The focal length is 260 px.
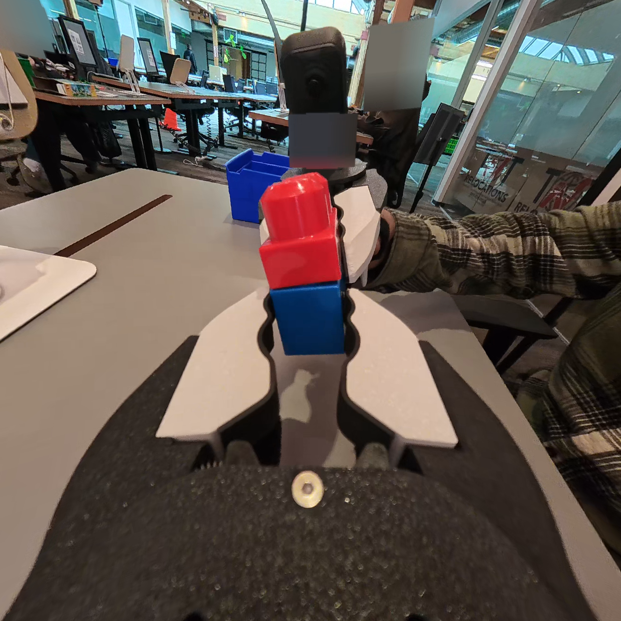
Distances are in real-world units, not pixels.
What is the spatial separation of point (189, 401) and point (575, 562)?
294mm

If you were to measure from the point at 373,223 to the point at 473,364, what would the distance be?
26.4 cm

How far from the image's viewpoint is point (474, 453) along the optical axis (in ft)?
0.196

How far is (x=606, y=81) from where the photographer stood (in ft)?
7.737

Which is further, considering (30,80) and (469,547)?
(30,80)

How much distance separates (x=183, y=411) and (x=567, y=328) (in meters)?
2.559

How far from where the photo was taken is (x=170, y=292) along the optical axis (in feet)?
1.099

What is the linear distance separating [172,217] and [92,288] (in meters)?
0.243

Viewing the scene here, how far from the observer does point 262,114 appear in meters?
1.501

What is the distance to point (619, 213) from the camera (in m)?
0.314

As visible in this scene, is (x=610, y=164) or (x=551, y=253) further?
(x=610, y=164)

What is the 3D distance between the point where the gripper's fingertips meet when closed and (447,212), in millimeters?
4403

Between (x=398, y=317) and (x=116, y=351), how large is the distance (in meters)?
0.343

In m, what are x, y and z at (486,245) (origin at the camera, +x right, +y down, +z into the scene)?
(0.235, -0.086, 0.349)

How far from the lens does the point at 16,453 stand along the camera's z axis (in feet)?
0.589

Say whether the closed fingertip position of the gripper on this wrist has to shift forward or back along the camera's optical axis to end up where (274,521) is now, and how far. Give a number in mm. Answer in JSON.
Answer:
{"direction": "back", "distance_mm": 99}

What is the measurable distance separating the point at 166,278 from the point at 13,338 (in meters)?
0.155

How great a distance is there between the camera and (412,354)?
0.285ft

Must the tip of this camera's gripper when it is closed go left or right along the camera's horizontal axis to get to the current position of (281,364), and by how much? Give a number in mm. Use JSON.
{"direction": "left", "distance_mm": 30}

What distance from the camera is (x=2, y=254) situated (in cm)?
33.2

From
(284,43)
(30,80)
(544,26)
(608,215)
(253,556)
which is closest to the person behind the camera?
(253,556)

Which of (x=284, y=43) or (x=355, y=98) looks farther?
(x=355, y=98)

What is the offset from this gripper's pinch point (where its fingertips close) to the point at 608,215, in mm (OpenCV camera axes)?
(369, -107, 178)

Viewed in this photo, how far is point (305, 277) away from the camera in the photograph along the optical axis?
0.362 ft

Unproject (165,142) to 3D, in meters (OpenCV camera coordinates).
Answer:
(-2.270, -2.628, 4.067)

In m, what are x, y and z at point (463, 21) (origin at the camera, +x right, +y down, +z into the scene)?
(2.477, -4.679, 4.223)

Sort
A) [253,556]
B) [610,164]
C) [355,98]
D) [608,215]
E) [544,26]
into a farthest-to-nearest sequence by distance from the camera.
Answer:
1. [355,98]
2. [544,26]
3. [610,164]
4. [608,215]
5. [253,556]
